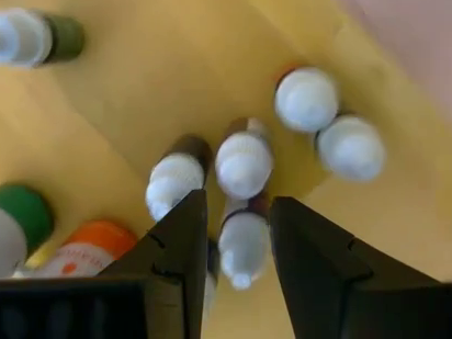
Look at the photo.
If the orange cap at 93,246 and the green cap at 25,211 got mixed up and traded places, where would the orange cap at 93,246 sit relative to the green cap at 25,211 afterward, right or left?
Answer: left
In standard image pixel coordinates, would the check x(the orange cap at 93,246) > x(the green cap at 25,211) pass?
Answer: yes
